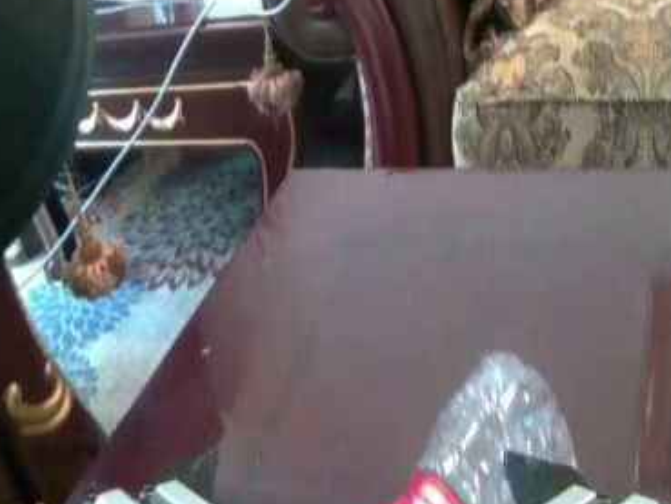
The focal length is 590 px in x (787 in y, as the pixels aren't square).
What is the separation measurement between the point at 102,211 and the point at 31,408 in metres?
1.090

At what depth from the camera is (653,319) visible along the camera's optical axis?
32.7 cm

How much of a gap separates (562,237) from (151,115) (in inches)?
40.49

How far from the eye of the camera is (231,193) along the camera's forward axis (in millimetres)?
1721

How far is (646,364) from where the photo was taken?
30.3 centimetres

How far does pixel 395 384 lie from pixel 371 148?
714mm

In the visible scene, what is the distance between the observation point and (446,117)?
3.087ft

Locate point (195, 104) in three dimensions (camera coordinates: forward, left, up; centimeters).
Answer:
(120.7, 28.6, 22.5)

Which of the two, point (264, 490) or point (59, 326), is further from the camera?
point (59, 326)

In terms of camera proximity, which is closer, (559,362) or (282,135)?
(559,362)

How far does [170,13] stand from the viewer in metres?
1.215

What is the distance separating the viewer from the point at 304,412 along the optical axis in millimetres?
319

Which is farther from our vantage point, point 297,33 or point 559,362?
point 297,33

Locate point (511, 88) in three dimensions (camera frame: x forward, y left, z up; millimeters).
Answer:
(860, -253, 177)

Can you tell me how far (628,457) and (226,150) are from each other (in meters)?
1.050

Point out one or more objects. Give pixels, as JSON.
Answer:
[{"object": "bottle", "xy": [488, 450]}]

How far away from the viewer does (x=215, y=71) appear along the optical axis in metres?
1.162

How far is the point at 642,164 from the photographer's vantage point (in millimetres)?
809
